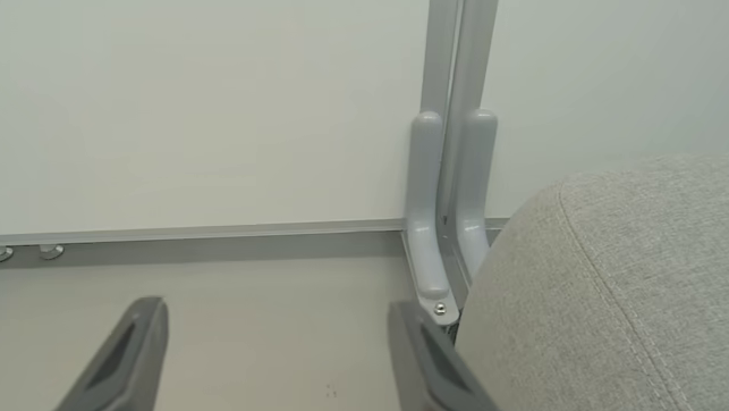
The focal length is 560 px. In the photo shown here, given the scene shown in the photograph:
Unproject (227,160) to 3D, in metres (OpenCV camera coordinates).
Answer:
(-0.187, -0.062, 0.749)

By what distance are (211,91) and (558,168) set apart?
1.529 ft

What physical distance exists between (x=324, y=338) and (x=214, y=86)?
0.353 metres

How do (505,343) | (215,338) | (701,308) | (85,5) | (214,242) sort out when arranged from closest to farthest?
1. (701,308)
2. (505,343)
3. (85,5)
4. (215,338)
5. (214,242)

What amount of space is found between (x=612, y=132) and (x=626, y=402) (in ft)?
1.886

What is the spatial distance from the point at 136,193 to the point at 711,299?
67.5 cm

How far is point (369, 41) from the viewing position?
27.31 inches

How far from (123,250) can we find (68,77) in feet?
1.036

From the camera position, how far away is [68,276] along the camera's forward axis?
80.6 centimetres

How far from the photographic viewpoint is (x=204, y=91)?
69.6cm

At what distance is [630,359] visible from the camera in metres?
0.284

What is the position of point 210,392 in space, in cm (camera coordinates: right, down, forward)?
(-18.4, 22.6, 63.4)

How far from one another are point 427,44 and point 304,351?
1.320 ft

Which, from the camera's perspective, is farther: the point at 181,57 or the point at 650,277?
the point at 181,57

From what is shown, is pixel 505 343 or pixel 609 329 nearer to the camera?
pixel 609 329

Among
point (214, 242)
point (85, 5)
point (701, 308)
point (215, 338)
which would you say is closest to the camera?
point (701, 308)

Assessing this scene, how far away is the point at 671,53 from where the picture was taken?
2.415 ft

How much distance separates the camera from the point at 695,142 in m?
0.798

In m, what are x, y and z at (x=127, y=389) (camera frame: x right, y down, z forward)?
(-0.036, 0.028, 0.079)

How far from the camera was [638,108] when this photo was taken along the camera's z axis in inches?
30.26

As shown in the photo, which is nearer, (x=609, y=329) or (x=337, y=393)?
(x=609, y=329)

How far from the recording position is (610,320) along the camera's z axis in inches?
12.11

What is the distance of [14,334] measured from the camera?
0.698 meters
